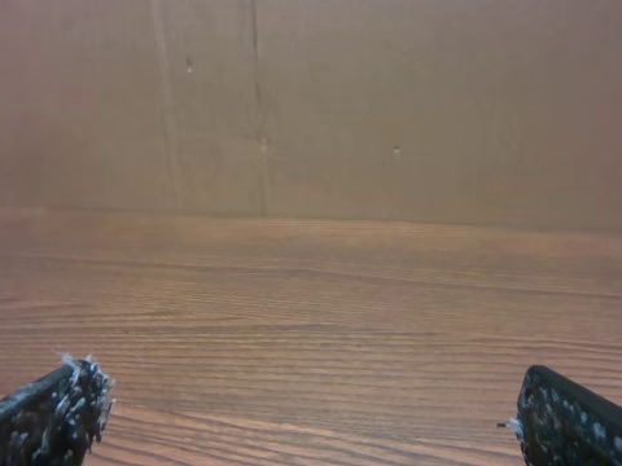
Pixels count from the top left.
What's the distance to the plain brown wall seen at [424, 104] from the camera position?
Roughly 55.6 centimetres from the viewpoint.

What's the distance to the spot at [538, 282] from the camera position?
Roughly 46.9 centimetres from the viewpoint.

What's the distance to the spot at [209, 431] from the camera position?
Roughly 30.4 centimetres from the viewpoint.

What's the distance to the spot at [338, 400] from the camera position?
Roughly 32.6 centimetres from the viewpoint.

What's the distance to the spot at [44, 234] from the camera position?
Roughly 62.1 centimetres from the viewpoint.

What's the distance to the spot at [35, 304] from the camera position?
Roughly 45.6 centimetres from the viewpoint.

